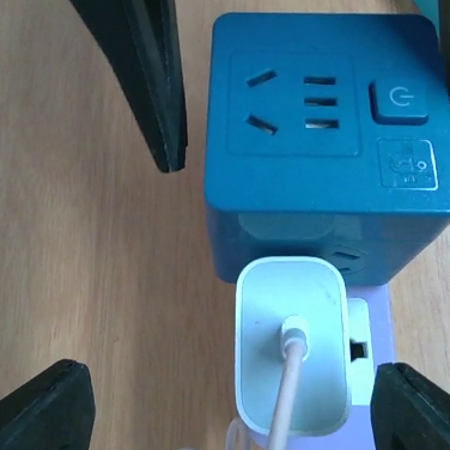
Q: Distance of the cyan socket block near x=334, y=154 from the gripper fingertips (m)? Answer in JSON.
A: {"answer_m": 0.06}
